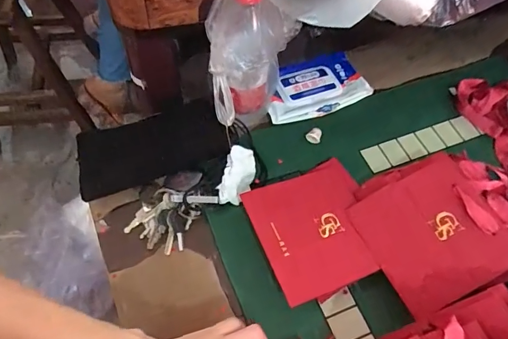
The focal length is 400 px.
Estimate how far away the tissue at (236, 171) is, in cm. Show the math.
Opposite edges: (242, 146), (224, 204)
Actual size ≈ 7.8 cm
Size in pixels = sqrt((242 - 224)^2 + (204 - 146)^2) = 61 px
Depth = focal length * actual size / size in pixels = 400 * 7.8 / 61 = 51.1 cm
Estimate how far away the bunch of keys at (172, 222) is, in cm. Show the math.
Opposite edges: (193, 190), (148, 250)
Actual size ≈ 9.3 cm
Size in pixels = sqrt((193 - 148)^2 + (250 - 190)^2) = 75 px
Depth = focal length * actual size / size in pixels = 400 * 9.3 / 75 = 49.6 cm
